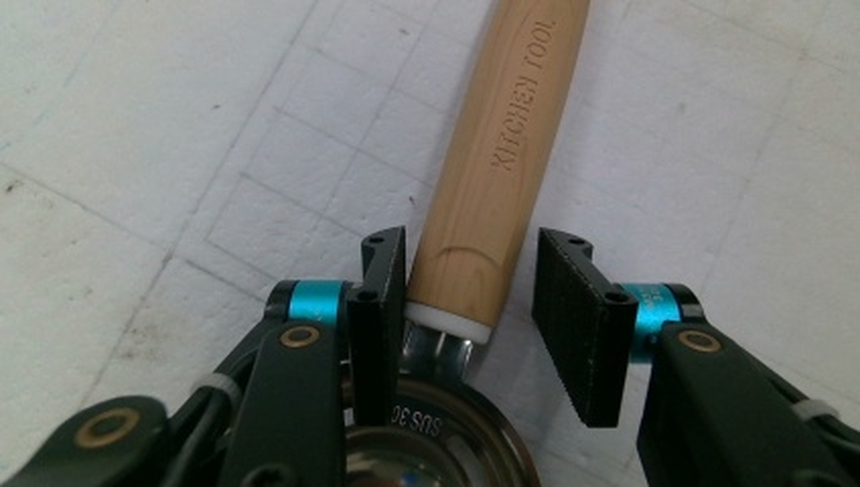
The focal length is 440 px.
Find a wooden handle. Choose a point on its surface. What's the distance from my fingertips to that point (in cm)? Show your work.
Where the fingertips would meet: pixel (467, 272), depth ≈ 11.4 cm
Wooden handle: pixel (499, 147), depth ≈ 9.9 cm
Forward = object depth - fingertip depth = 9.9 - 11.4 = -1.5 cm
Right of the fingertips ≈ 0.6 cm
Down from the fingertips ≈ -2.9 cm
Straight-line distance = √(forward² + right² + down²) = √((-1.5)² + 0.6² + (-2.9)²) = 3.3 cm
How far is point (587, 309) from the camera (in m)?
0.071
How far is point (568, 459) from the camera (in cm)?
10.6
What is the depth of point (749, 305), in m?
0.110
